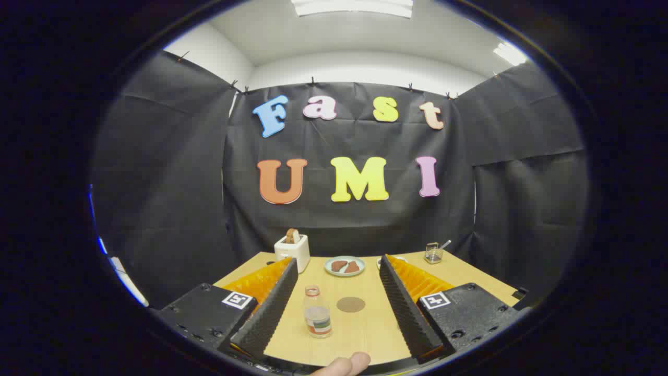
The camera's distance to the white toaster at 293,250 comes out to 67.4cm.
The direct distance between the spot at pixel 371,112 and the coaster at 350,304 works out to 122.3cm.
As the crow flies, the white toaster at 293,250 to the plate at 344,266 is 26.5cm.
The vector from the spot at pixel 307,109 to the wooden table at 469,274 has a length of 143.3cm.
